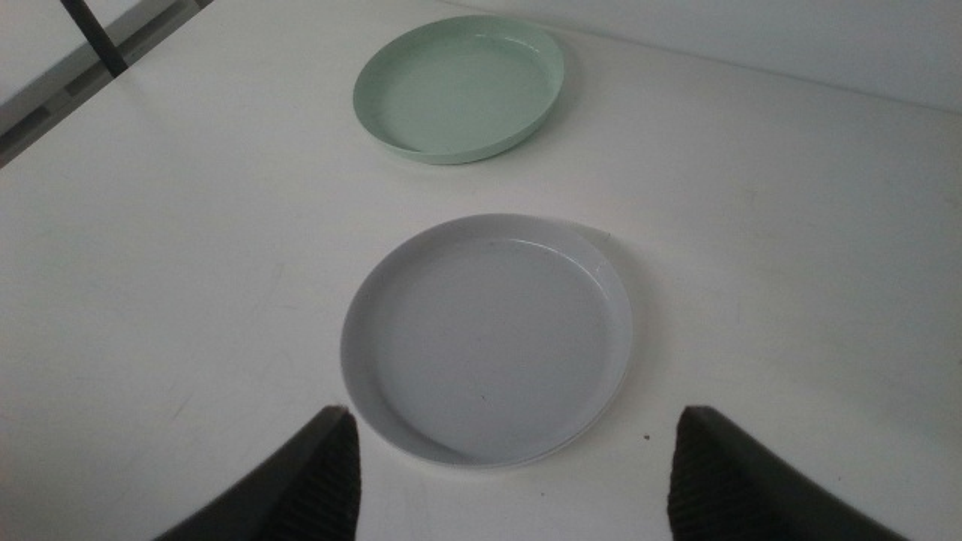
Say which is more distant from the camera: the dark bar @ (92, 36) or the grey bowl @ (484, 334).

The dark bar.

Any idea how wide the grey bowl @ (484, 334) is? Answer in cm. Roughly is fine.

Approximately 19 centimetres.

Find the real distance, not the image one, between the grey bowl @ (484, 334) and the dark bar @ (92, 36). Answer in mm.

Approximately 519 millimetres.

